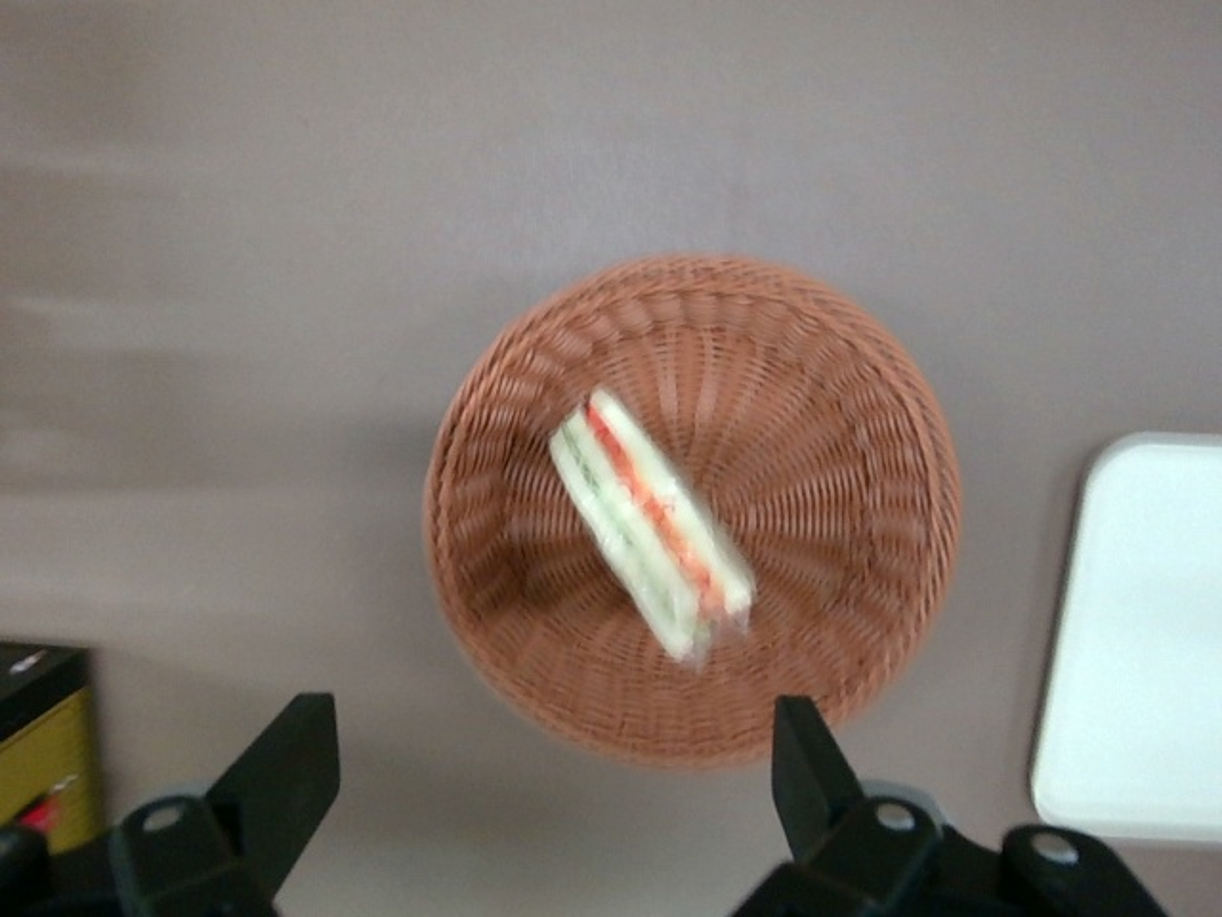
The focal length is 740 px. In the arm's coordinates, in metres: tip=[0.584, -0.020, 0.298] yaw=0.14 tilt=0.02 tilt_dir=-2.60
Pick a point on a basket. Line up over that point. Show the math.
Basket: at (841, 438)
Where the gripper would land: (600, 492)
Gap right in the picture ≈ 0.140 m
Gap up in the picture ≈ 0.020 m
Picture right, in the arm's axes = (cos(yaw), sin(yaw)) = (cos(0.14), sin(0.14)) = (0.990, 0.140)
Picture up, in the arm's axes = (-sin(yaw), cos(yaw)) = (-0.140, 0.990)
Move = gap right × picture right + gap up × picture up = 0.140 × (0.990, 0.140) + 0.020 × (-0.140, 0.990) = (0.136, 0.039) m
New position = tip + move = (0.584, -0.020) + (0.136, 0.039) = (0.720, 0.019) m
Distance to move = √(0.136² + 0.039²) = 0.141 m
Lined up before moving (within 0.02 m)? 0.141 ≥ 0.02, so no
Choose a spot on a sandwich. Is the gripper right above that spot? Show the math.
Sandwich: at (650, 528)
Where the gripper would land: (600, 492)
Gap right in the picture ≈ 0.025 m
Gap up in the picture ≈ -0.014 m
Picture right, in the arm's axes = (cos(yaw), sin(yaw)) = (cos(0.14), sin(0.14)) = (0.990, 0.140)
Picture up, in the arm's axes = (-sin(yaw), cos(yaw)) = (-0.140, 0.990)
Move = gap right × picture right + gap up × picture up = 0.025 × (0.990, 0.140) + (-0.014) × (-0.140, 0.990) = (0.027, -0.010) m
New position = tip + move = (0.584, -0.020) + (0.027, -0.010) = (0.611, -0.030) m
Distance to move = √(0.027² + (-0.010)²) = 0.029 m
Lined up (within 0.02 m)? 0.029 ≥ 0.02, so no
